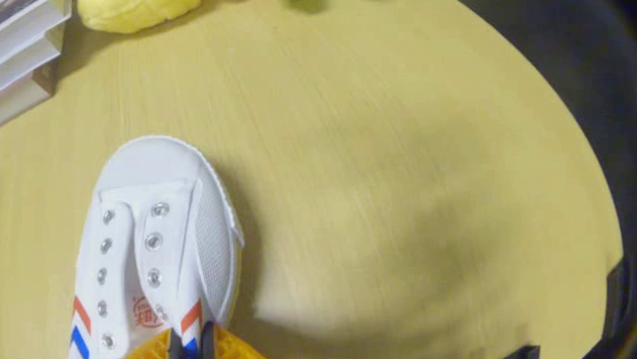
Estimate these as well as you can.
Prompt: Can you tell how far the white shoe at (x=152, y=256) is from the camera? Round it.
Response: 14 centimetres.

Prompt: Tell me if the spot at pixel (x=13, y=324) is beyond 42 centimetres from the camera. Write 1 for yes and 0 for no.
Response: 0

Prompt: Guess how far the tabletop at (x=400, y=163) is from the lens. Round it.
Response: 25 centimetres.

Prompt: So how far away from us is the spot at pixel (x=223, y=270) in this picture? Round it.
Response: 14 centimetres.

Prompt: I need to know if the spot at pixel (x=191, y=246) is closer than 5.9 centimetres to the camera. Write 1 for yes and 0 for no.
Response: 0

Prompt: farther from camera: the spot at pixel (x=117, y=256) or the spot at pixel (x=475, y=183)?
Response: The spot at pixel (x=475, y=183).

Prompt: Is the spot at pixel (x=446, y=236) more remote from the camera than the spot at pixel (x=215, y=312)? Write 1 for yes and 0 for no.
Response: 1

